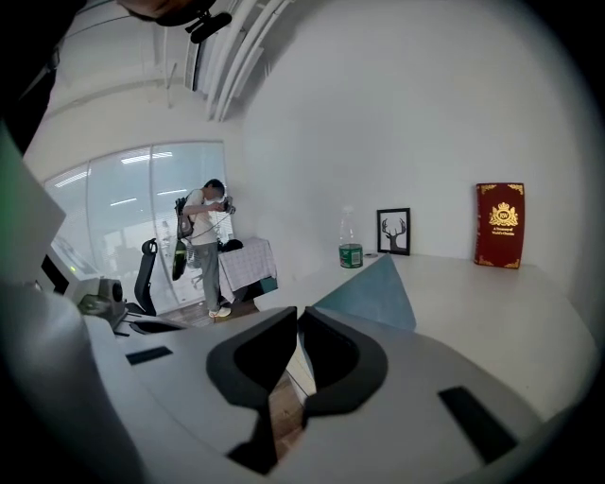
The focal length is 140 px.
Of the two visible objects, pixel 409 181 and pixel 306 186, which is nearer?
pixel 409 181

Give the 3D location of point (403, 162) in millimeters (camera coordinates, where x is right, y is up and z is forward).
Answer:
(408, 314, 471)

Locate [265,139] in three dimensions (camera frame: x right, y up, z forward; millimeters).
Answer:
(-406, 1066, 1320)

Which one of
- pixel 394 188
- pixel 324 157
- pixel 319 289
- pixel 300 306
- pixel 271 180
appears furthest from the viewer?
pixel 271 180

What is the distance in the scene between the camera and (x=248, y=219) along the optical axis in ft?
6.98

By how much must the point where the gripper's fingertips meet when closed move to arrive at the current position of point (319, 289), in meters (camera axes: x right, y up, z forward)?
(0.055, -0.101, 0.310)

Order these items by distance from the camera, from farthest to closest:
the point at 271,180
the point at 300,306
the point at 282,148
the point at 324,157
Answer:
1. the point at 271,180
2. the point at 282,148
3. the point at 324,157
4. the point at 300,306

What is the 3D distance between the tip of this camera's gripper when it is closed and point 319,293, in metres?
0.31

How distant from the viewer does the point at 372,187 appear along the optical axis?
610 mm

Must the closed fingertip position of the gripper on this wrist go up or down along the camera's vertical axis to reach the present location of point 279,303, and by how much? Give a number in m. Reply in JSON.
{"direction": "down", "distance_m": 0.120}

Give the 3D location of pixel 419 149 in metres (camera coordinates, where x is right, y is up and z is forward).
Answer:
(0.447, 0.344, 0.406)

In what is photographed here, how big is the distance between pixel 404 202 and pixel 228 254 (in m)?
1.61

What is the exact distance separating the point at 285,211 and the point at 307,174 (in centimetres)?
41.3

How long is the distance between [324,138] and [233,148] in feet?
6.16

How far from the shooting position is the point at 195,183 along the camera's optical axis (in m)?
1.71

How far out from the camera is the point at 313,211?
0.97 m

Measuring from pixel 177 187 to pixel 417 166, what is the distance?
2537 mm

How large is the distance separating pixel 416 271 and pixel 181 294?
258.1 centimetres

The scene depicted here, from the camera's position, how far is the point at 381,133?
50.0 centimetres

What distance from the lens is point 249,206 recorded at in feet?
6.73

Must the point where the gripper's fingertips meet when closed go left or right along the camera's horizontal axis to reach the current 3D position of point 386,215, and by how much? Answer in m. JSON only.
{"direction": "right", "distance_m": 0.380}

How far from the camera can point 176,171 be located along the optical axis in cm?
152.0

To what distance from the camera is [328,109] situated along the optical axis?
2.181 ft

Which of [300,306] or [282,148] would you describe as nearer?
[300,306]

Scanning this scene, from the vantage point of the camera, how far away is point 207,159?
1.75 m

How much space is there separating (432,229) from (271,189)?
1328mm

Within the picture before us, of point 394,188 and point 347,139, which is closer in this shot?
point 394,188
